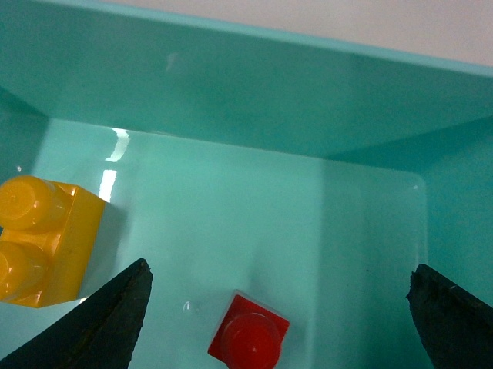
Input: The blue box at pixel (231,84): how far above or below the gripper axis, as the wrist camera sees it? Use a full sentence.
Output: In the end effector frame, the vertical misalignment between the approach axis and the blue box at pixel (231,84) is 42 mm up.
Input: How far would the fingers have to move in a straight line to touch the red block at pixel (248,340)? Use a full sentence.
Output: The Euclidean distance from the gripper fingertips to the red block at pixel (248,340) is 51 mm.
Input: How far must the jaws travel forward to reach the level of the blue box at pixel (231,84)? Use a full sentence.
Output: The along-axis distance from the fingertips to the blue box at pixel (231,84) works out to 71 mm.
Input: left or right of the gripper, the blue box at pixel (231,84)? Use a full sentence.
Output: To line up with the blue box at pixel (231,84), the gripper must shift left.
